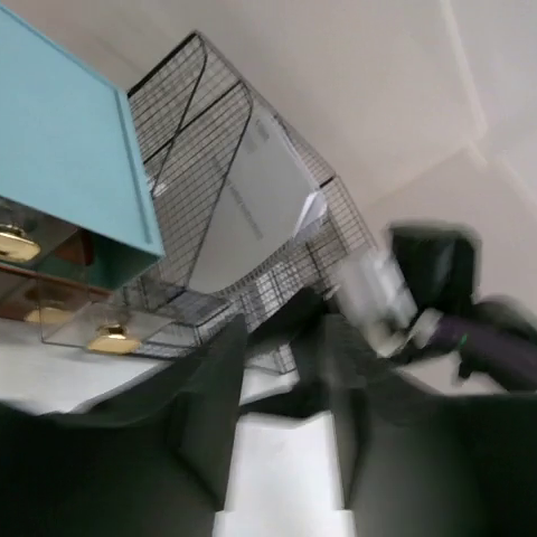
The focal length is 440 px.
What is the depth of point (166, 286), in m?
0.554
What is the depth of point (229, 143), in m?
0.575
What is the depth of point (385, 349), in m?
0.301
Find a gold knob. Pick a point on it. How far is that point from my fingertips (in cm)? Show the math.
Where the fingertips would meet: at (282, 322), depth ≈ 14.9 cm
Gold knob: at (113, 340), depth ≈ 33.8 cm
Ahead = object depth − fingertip depth = 33.8 − 14.9 = 18.9 cm
Right of the fingertips ≈ -13.8 cm
Down from the fingertips ≈ 3.5 cm
Straight-line distance = √(ahead² + right² + down²) = √(18.9² + (-13.8)² + 3.5²) = 23.7 cm
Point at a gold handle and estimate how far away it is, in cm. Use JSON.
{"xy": [7, 243], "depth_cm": 30.0}
